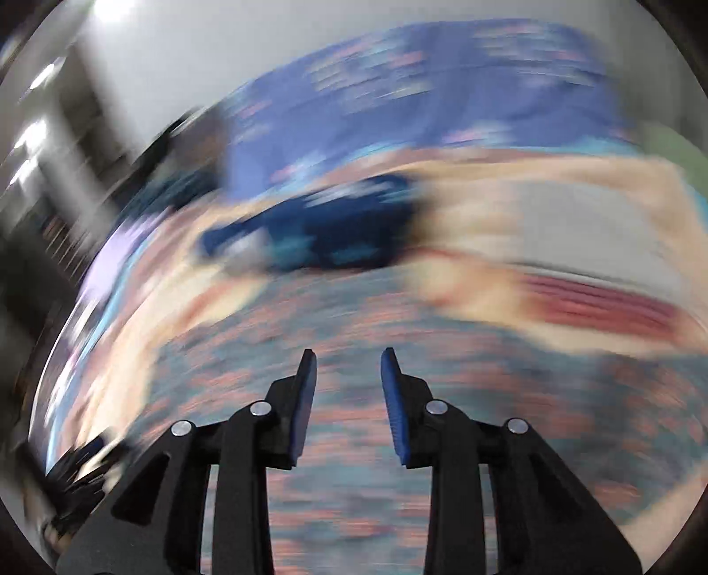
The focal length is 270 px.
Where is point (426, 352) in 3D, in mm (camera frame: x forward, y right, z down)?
(215, 63, 55)

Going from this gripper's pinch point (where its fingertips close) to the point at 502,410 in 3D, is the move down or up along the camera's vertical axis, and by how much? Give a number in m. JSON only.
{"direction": "down", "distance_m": 0.052}

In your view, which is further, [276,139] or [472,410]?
[276,139]

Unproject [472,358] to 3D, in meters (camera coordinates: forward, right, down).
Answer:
(0.193, 0.096, 0.056)

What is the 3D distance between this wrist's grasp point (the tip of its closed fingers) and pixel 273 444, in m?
0.071

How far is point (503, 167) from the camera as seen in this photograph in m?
0.409

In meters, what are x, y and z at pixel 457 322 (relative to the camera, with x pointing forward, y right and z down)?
(0.217, 0.091, 0.031)

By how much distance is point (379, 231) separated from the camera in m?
0.293

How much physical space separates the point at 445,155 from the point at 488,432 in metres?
0.518

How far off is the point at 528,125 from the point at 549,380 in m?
0.804

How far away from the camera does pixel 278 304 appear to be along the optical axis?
0.301 m

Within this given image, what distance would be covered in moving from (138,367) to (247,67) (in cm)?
115.5

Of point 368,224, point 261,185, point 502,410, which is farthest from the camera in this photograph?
point 261,185

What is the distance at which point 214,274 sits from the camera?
40.8 centimetres

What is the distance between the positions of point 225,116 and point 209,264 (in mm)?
809

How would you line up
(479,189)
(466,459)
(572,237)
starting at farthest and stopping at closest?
(479,189) > (572,237) > (466,459)

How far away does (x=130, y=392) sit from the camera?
0.953ft

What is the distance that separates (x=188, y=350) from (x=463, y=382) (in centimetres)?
32.4

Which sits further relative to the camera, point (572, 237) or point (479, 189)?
point (479, 189)

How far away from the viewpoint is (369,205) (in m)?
0.291

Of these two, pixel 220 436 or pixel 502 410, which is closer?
pixel 220 436

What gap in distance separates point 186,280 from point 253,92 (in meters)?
0.794

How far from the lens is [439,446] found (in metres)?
0.061

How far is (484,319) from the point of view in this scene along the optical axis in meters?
0.214

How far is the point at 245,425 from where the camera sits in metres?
0.066

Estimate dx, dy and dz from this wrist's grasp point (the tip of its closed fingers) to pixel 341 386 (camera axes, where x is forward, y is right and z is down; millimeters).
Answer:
(93, -9, 50)

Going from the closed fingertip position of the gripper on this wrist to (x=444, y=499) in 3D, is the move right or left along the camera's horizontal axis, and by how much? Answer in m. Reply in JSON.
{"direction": "right", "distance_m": 0.019}
